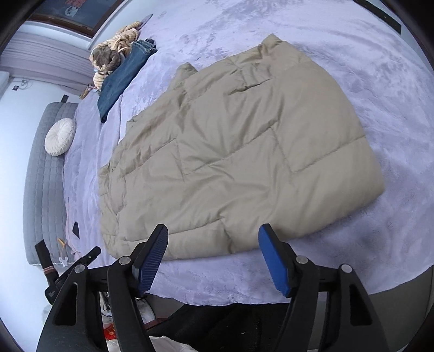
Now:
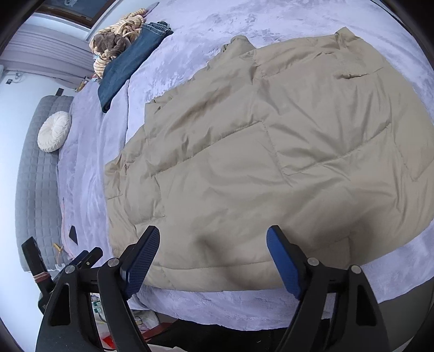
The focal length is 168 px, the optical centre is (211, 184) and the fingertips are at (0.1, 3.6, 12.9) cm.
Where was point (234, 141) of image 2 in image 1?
[161, 152]
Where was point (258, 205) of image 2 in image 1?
[168, 195]
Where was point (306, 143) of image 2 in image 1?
[195, 152]
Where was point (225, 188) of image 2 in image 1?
[153, 183]
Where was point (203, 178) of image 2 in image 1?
[143, 177]
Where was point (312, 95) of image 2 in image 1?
[207, 113]
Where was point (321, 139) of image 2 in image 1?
[207, 147]
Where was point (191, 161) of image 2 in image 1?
[141, 166]
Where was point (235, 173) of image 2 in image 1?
[159, 174]
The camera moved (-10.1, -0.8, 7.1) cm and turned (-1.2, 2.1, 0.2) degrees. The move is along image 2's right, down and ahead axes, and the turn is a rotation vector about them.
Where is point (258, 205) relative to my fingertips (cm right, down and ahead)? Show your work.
Same point in image 1: (168, 195)
Lens distortion: small
Without the rotation = (168, 195) rotated by (1.2, -2.1, -0.2) degrees = (161, 192)
Parallax in x = 161 - 258 = -97 px
Pixels from centre = 161 - 211 = -50 px
Depth = (focal length * move right - pixels from centre * move ahead) / parallax = (168 * (-10.1) - (-50) * 7.1) / (-97) = (-1696.8 - (-355)) / (-97) = -1341.8 / (-97) = 13.8 cm
Right of the camera ~ 4.0 cm
Down from the camera ~ 1.8 cm
From the fingertips = (right, down, depth) - fingertips = (4.0, 1.8, 13.8) - (0.1, 3.6, 12.9) = (3.9, -1.8, 0.9) cm
If I closed now, would that point be between the fingertips? maybe
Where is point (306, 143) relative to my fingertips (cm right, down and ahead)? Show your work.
Same point in image 1: (195, 152)
Lens distortion: too large to triangulate
Depth by eye ~ 11.8 cm
Right of the camera ~ 7.7 cm
Down from the camera ~ -3.3 cm
From the fingertips = (right, down, depth) - fingertips = (7.7, -3.3, 11.8) - (0.1, 3.6, 12.9) = (7.6, -6.9, -1.1) cm
If I closed now, would that point be between the fingertips? no
